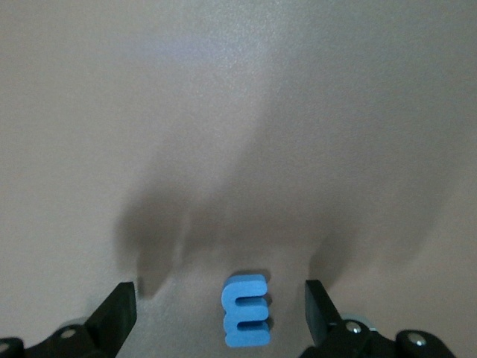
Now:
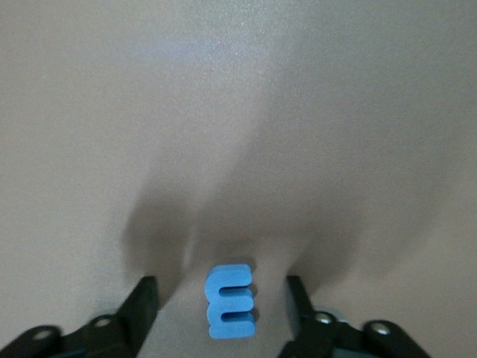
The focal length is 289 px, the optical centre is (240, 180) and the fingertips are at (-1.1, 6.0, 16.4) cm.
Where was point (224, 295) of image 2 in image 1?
[240, 305]
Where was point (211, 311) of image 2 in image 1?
[227, 320]
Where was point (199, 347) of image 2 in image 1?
[215, 354]
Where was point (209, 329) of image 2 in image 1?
[225, 337]
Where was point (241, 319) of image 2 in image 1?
[257, 328]
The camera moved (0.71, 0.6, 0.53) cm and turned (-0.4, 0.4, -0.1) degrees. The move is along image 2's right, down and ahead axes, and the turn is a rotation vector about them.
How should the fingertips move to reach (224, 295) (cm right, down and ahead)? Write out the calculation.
In image 1: (240, 305)
Lens distortion: small
Without the rotation = (240, 305) rotated by (0.4, -0.4, 0.1) degrees = (238, 303)
Disparity in x = 238 - 224 = 14 px
Pixels from centre = 238 - 240 = -2 px
Depth = (focal length * move right - pixels from centre * move ahead) / disparity = (289 * 0.71 - (-2) * 0.53) / 14 = (205.19 - (-1.06)) / 14 = 206.25 / 14 = 14.7 cm
Right of the camera = (x - centre x) * depth / focal length = (224 - 240) * 14.7 / 289 = -0.8 cm
Down from the camera = (y - centre y) * depth / focal length = (295 - 180) * 14.7 / 289 = 5.8 cm
Offset = (right, down, depth) - fingertips = (-0.8, 5.8, 14.7) - (-1.1, 6.0, 16.4) = (0.3, -0.2, -1.7) cm
Would closing now pinch that exact spot? yes
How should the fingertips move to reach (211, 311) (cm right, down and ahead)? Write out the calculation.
In image 1: (227, 320)
Lens distortion: small
Without the rotation = (227, 320) rotated by (0.4, -0.4, 0.1) degrees = (225, 318)
Disparity in x = 225 - 211 = 14 px
Pixels from centre = 225 - 240 = -15 px
Depth = (focal length * move right - pixels from centre * move ahead) / disparity = (289 * 0.71 - (-15) * 0.53) / 14 = (205.19 - (-7.95)) / 14 = 213.14 / 14 = 15.2 cm
Right of the camera = (x - centre x) * depth / focal length = (211 - 240) * 15.2 / 289 = -1.5 cm
Down from the camera = (y - centre y) * depth / focal length = (311 - 180) * 15.2 / 289 = 6.9 cm
Offset = (right, down, depth) - fingertips = (-1.5, 6.9, 15.2) - (-1.1, 6.0, 16.4) = (-0.4, 0.9, -1.2) cm
Would closing now pinch that exact spot? yes
